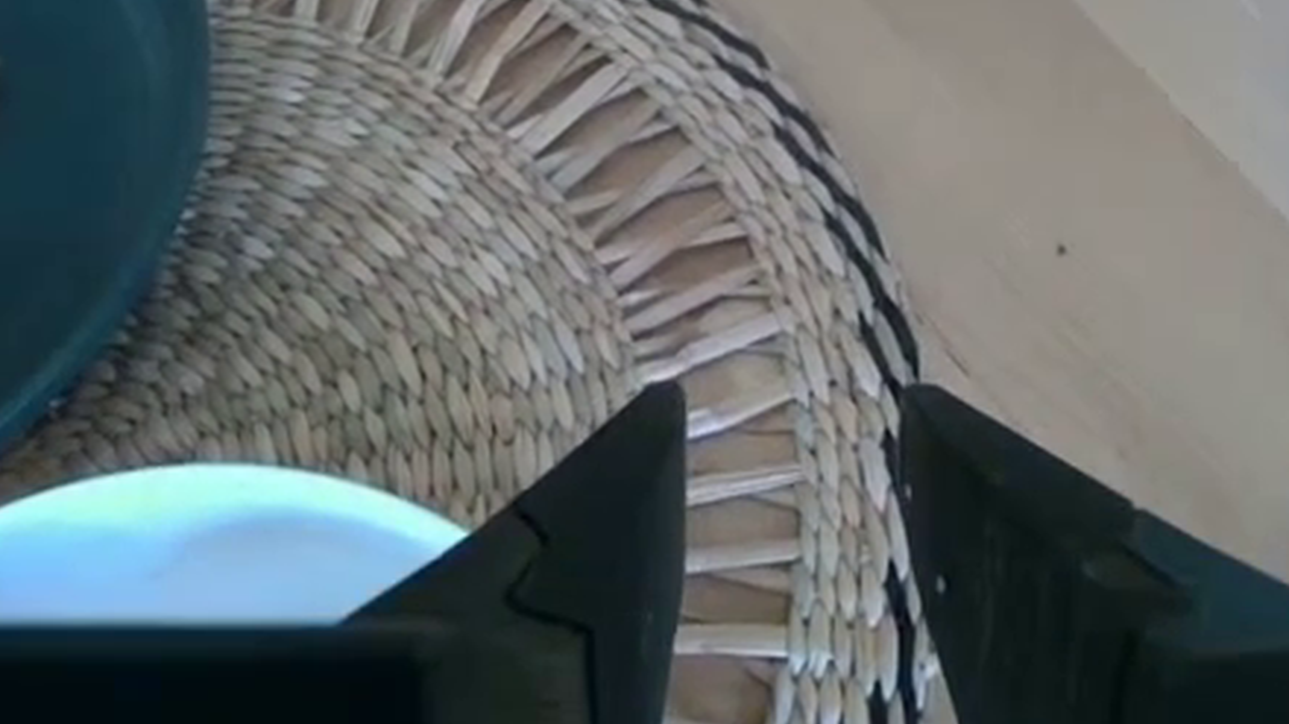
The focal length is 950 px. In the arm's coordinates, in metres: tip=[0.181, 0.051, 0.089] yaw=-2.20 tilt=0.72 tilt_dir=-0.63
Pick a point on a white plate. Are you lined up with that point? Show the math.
White plate: pixel (186, 543)
Spot straight below the gripper: (772, 522)
Gap right in the image ≈ -0.115 m
Gap up in the image ≈ -0.007 m
Image right, in the arm's axes = (cos(yaw), sin(yaw)) = (cos(-2.20), sin(-2.20)) = (-0.589, -0.808)
Image up, in the arm's axes = (-sin(yaw), cos(yaw)) = (0.808, -0.589)
Move = gap right × image right + gap up × image up = -0.115 × (-0.589, -0.808) + (-0.007) × (0.808, -0.589) = (0.062, 0.097) m
New position = tip + move = (0.181, 0.051) + (0.062, 0.097) = (0.243, 0.148) m
Distance to move = √(0.062² + 0.097²) = 0.115 m
Lined up (within 0.02 m)? 0.115 ≥ 0.02, so no
